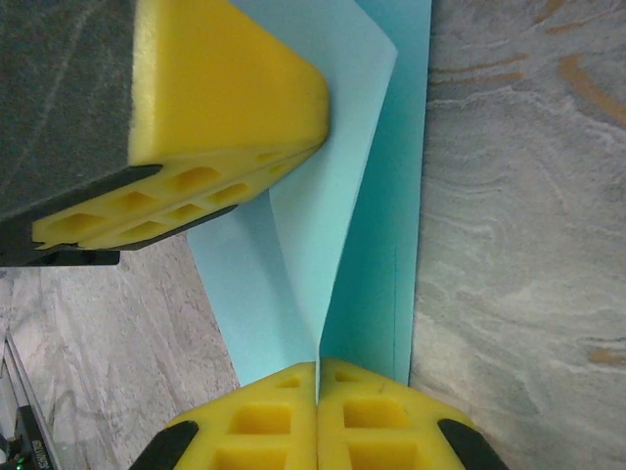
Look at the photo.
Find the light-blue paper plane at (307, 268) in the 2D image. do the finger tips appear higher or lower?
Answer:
Lower
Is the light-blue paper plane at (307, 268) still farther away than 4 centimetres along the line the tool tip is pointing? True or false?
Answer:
False
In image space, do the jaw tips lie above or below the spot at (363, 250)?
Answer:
Below
